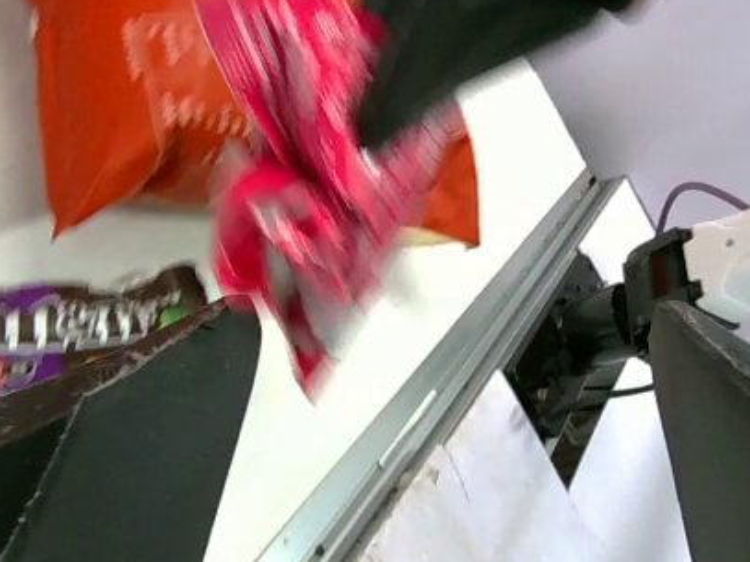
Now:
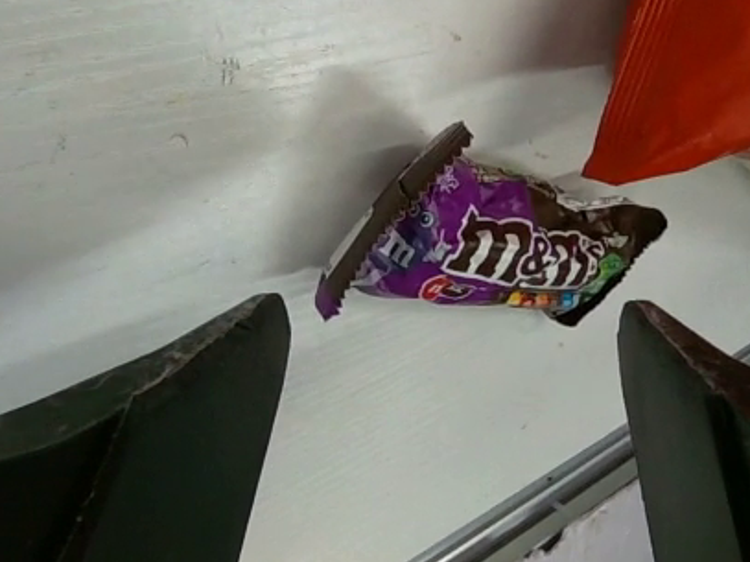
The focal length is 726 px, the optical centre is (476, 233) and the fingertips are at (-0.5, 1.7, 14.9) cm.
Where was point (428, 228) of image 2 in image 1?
out of view
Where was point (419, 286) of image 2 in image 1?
out of view
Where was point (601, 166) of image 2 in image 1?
[58, 227]
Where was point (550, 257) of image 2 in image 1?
[87, 314]
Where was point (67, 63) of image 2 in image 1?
out of view
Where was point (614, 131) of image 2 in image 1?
[56, 203]
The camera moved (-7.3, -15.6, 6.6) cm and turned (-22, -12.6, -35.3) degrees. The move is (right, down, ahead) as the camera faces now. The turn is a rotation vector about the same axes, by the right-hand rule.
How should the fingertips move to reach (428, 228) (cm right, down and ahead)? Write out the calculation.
Same point in image 1: out of view, so can't triangulate
Estimated depth ≈ 18.8 cm
Right of the camera = (x - centre x) · depth / focal length = (428 - 476) · 18.8 / 726 = -1.2 cm
Down from the camera = (y - centre y) · depth / focal length = (228 - 233) · 18.8 / 726 = -0.1 cm
From the fingertips = (right, down, depth) - fingertips = (-1.2, -0.1, 18.8) - (-0.5, 1.7, 14.9) = (-0.7, -1.8, 3.9) cm
Between the fingers? no
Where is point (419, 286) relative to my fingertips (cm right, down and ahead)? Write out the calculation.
Same point in image 1: out of view, so can't triangulate
Estimated depth ≈ 20.0 cm
Right of the camera = (x - centre x) · depth / focal length = (419 - 476) · 20.0 / 726 = -1.6 cm
Down from the camera = (y - centre y) · depth / focal length = (286 - 233) · 20.0 / 726 = 1.5 cm
From the fingertips = (right, down, depth) - fingertips = (-1.6, 1.5, 20.0) - (-0.5, 1.7, 14.9) = (-1.1, -0.2, 5.1) cm
Between the fingers? no
